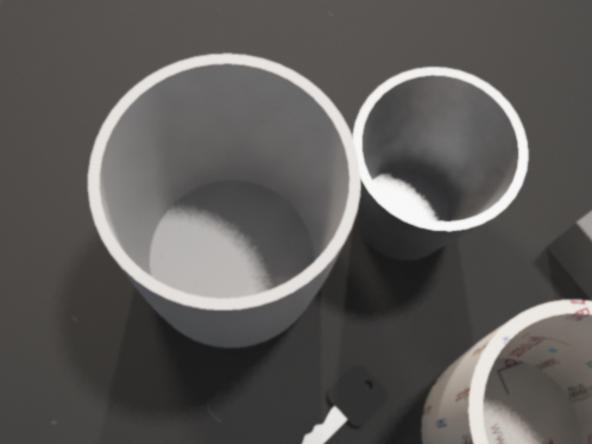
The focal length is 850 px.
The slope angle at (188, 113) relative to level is 88°.
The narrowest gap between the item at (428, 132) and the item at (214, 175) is 0.006 m.
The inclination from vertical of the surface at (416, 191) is 90°.
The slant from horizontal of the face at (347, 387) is 0°.
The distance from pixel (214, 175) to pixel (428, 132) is 0.101 m.
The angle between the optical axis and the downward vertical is 17°.
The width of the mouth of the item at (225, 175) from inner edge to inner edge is 0.086 m.
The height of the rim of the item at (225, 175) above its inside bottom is 0.109 m.
